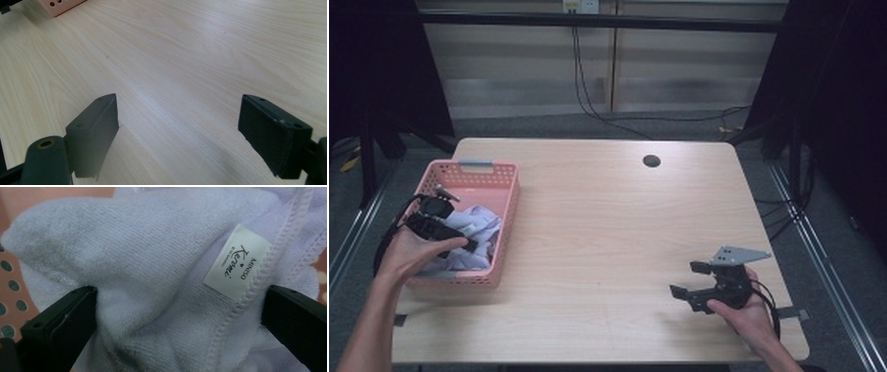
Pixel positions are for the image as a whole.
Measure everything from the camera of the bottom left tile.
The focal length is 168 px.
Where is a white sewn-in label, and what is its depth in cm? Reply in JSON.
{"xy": [237, 262], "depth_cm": 8.5}
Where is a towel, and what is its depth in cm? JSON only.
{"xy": [154, 282], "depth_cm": 7.8}
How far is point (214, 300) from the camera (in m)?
0.086
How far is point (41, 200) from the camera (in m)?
0.144
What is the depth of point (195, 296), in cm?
8.6
